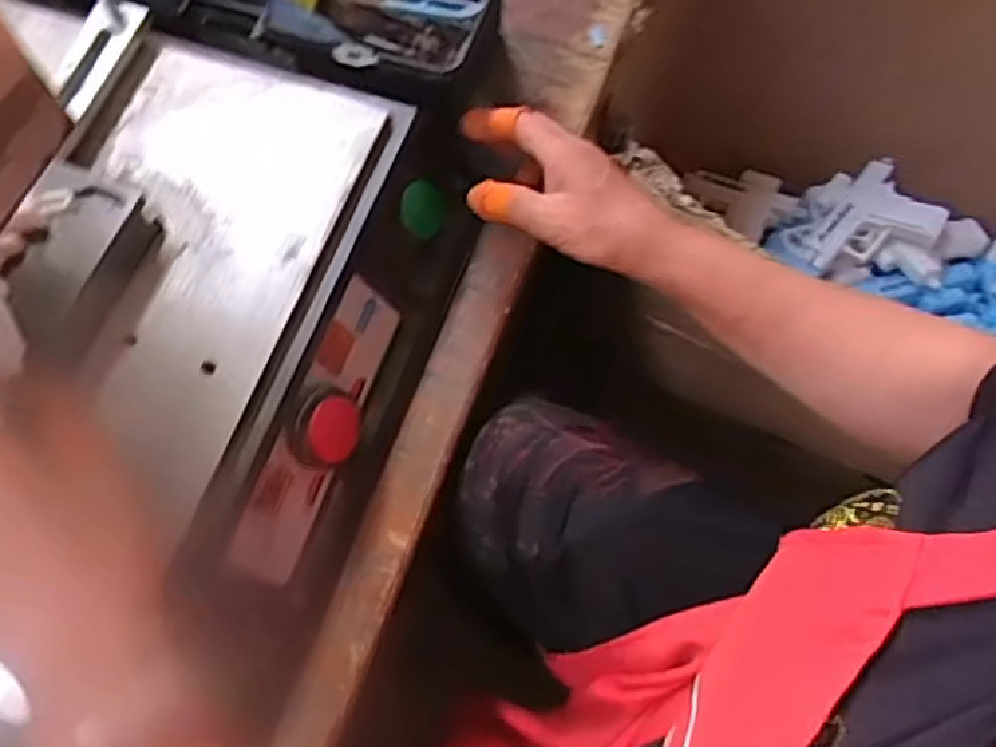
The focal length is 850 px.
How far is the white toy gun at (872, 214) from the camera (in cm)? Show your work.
Edges: (893, 170), (812, 263)
True size ≈ 13.6 cm
Size in the image = √((893 - 812)² + (263 - 170)²) = 123 px
Depth = focal length · true size / size in the image = 850 · 13.6 / 123 = 94.0 cm
